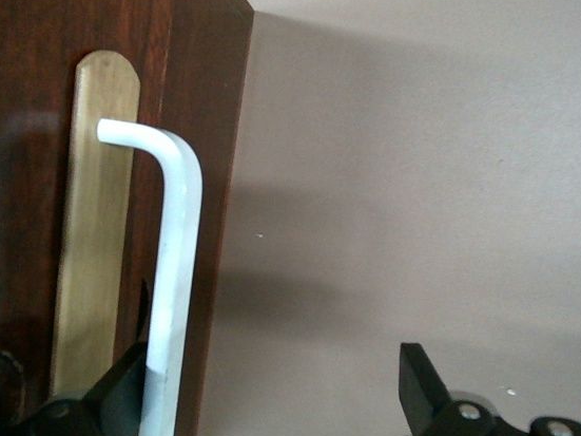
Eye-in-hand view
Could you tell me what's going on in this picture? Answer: A dark brown, glossy wooden panel stands on the left, with a pale brass-coloured plate and a bent whitish handle on it. To the right is a plain greyish surface with soft shadows across it. Black gripper parts poke in along the bottom edge.
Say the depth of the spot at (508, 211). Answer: About 24.5 centimetres
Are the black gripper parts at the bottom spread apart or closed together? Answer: Spread apart
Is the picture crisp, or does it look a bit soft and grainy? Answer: A bit soft and grainy
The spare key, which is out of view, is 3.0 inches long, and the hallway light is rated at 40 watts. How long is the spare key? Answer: The spare key is 3.0 inches long.
